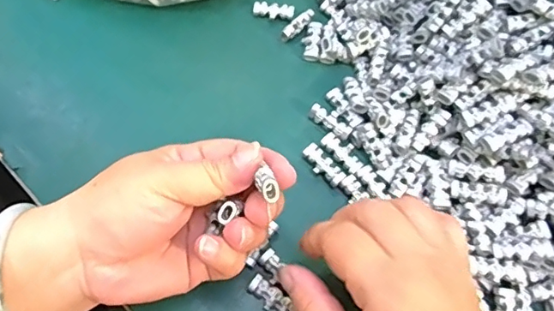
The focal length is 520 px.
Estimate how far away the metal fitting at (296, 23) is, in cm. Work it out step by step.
Edge pixels: (282, 39), (313, 10)
Physical size ≈ 3.1 cm
Size in pixels = √((313 - 282)² + (39 - 10)²) = 42 px
Depth = focal length × physical size / size in pixels = 520 × 3.1 / 42 = 38.4 cm
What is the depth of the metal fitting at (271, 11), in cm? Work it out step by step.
Edge pixels: (252, 8), (294, 14)
Physical size ≈ 3.1 cm
Size in pixels = √((294 - 252)² + (14 - 8)²) = 42 px
Depth = focal length × physical size / size in pixels = 520 × 3.1 / 42 = 38.4 cm
